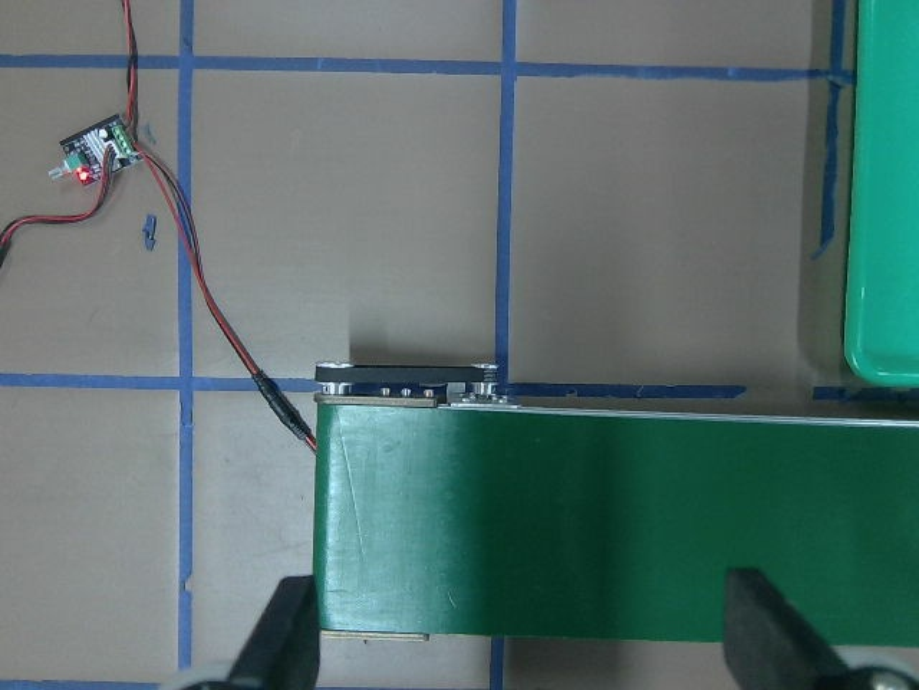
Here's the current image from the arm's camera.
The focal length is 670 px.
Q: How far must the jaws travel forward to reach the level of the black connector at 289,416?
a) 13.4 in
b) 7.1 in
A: a)
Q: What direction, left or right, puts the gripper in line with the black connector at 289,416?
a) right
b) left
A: b)
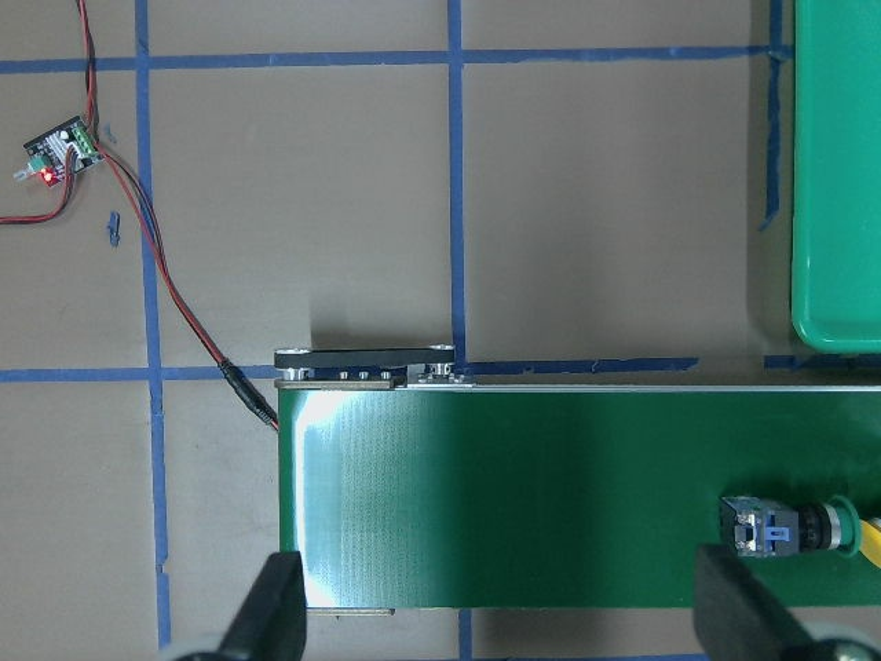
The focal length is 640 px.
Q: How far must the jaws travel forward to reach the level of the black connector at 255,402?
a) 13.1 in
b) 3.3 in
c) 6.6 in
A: a)
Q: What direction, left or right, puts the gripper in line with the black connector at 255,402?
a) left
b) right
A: a)
